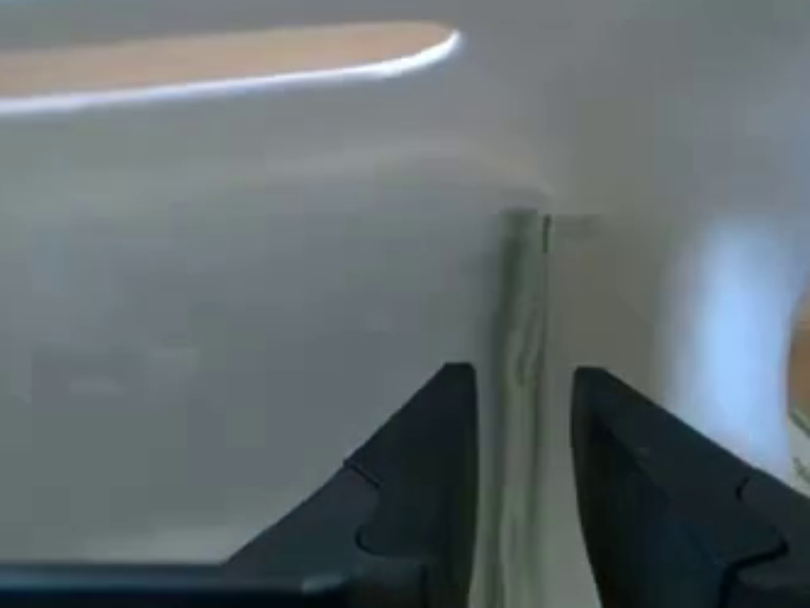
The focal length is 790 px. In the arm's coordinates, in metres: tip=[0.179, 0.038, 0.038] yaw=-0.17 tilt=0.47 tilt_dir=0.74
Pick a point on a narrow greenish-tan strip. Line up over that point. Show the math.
Narrow greenish-tan strip: pixel (526, 373)
Spot straight below the gripper: (450, 374)
Error right in the image ≈ 0.013 m
Error up in the image ≈ 0.000 m
Image right, in the arm's axes = (cos(yaw), sin(yaw)) = (cos(-0.17), sin(-0.17)) = (0.986, -0.169)
Image up, in the arm's axes = (-sin(yaw), cos(yaw)) = (0.169, 0.986)
Move = error right * image right + error up * image up = 0.013 * (0.986, -0.169) + 0.000 * (0.169, 0.986) = (0.013, -0.002) m
New position = tip + move = (0.179, 0.038) + (0.013, -0.002) = (0.192, 0.036) m
Length of the move = sqrt(0.013^2 + (-0.002)^2) = 0.013 m
Lined up before moving (within 0.02 m)? 0.013 < 0.02, so yes
